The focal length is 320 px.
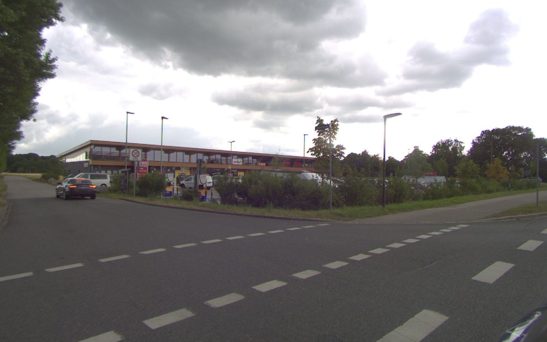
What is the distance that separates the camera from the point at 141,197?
20898 mm

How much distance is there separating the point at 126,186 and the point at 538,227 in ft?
86.0

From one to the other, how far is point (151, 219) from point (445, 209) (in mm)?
12517

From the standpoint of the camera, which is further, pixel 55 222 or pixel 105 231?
pixel 55 222

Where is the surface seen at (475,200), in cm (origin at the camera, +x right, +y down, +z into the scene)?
(1245, 177, 2051)

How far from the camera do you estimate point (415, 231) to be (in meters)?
8.61

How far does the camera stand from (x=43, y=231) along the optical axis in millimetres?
8765

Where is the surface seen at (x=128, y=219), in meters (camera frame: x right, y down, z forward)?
(-5.05, 1.63, 10.95)

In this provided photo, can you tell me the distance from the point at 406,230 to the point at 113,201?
53.5ft

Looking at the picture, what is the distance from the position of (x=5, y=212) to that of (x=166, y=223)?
7603 mm

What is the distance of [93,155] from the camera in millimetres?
64868

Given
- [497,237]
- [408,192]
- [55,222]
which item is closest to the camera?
[497,237]

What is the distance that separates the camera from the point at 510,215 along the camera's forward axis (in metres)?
11.6

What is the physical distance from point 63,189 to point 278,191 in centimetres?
1425

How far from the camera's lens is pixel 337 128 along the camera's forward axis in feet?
62.2

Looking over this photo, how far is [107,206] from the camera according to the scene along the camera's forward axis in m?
15.6

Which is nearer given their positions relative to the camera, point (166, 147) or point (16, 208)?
point (16, 208)

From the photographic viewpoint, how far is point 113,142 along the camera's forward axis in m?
65.3

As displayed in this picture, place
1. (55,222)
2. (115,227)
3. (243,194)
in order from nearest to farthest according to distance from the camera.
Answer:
(115,227) → (55,222) → (243,194)

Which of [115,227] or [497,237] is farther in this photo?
[115,227]

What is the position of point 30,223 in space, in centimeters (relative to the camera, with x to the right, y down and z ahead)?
(-801, 165, 1023)

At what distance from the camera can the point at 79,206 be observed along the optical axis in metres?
15.3

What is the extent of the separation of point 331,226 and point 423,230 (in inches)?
97.8
